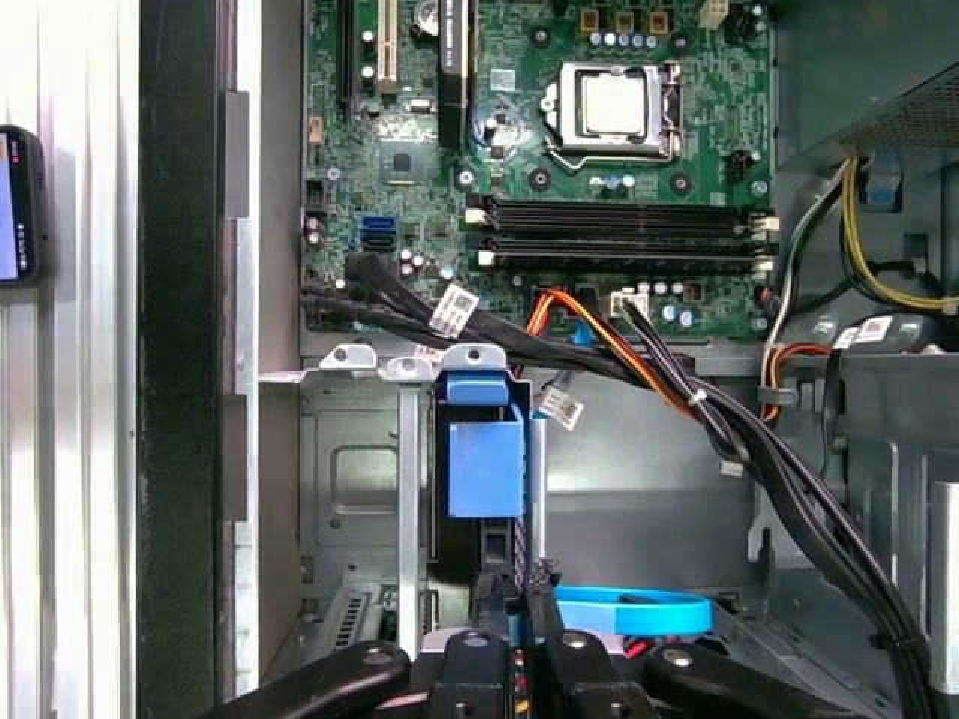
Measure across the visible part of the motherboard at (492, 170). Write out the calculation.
Real size ≈ 24.4 cm
Opposite edges: (304, 170), (770, 170)
Size in the image = 770 − 304 = 466 px
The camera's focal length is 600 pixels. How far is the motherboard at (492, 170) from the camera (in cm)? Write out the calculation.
Depth = focal length × real size ÷ size in the image = 600 × 24.4 ÷ 466 = 31.4 cm
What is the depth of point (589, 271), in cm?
30.0
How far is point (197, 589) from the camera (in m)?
0.141
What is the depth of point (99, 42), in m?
0.305
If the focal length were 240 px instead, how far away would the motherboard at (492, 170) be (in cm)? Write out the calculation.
Depth = focal length × real size ÷ size in the image = 240 × 24.4 ÷ 466 = 12.6 cm
